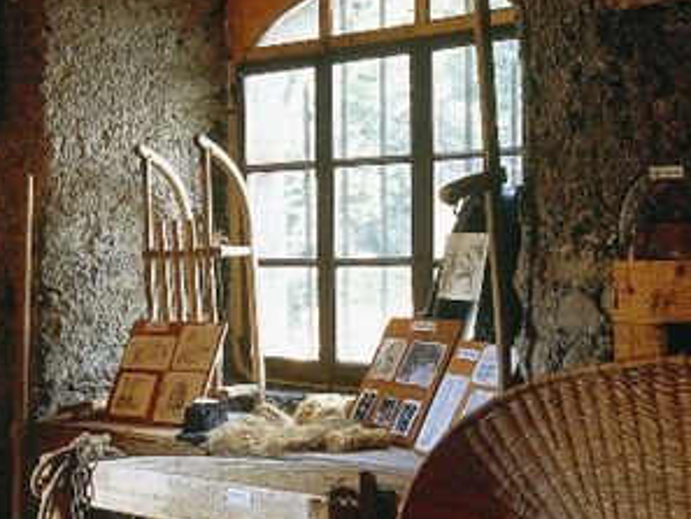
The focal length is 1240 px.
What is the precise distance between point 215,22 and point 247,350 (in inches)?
45.8

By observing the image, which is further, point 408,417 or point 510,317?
point 408,417

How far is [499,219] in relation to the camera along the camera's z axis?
2653 mm

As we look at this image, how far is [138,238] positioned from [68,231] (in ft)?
0.92

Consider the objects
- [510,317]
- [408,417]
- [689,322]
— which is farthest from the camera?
[408,417]

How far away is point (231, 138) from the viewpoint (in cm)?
445

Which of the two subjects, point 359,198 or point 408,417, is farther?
point 359,198

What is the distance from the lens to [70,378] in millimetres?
4118

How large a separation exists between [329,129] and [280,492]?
1.60m

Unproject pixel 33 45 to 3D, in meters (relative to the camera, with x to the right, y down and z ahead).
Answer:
(-1.01, -0.69, 4.06)

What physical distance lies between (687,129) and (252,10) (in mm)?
2393

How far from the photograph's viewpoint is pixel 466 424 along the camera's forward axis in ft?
7.55

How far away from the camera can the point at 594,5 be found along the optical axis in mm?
2372

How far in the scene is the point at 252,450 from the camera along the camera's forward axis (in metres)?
3.30

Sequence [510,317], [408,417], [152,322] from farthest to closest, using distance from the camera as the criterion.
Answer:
1. [152,322]
2. [408,417]
3. [510,317]

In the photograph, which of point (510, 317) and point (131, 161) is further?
point (131, 161)

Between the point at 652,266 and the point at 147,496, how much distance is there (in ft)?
5.16

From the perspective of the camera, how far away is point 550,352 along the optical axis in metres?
2.50

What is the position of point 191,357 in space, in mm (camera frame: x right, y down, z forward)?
(-470, 299, 3771)

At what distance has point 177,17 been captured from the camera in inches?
171

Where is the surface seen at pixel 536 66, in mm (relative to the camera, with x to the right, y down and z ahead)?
(380, -383, 2507)

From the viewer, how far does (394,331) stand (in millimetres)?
3431

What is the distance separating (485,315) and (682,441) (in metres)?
1.07
